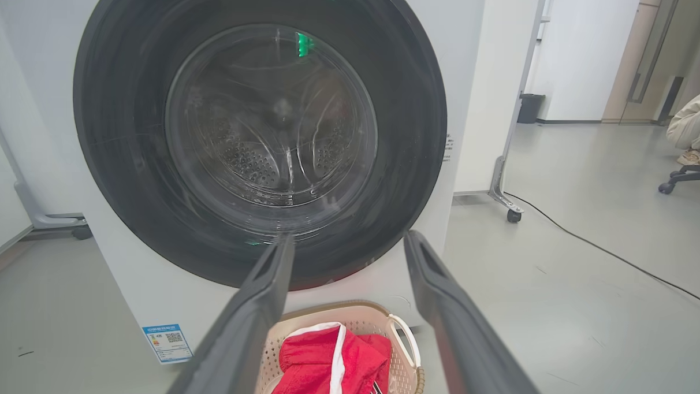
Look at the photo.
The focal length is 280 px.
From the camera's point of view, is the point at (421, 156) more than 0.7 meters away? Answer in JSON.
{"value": false}
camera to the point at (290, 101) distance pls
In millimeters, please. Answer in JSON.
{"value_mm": 354}
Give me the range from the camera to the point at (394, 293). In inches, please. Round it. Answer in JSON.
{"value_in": 21}
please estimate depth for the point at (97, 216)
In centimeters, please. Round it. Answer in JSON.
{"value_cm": 34}
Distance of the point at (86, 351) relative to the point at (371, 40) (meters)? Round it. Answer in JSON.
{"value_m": 0.76}
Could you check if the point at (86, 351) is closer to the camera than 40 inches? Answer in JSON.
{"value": true}
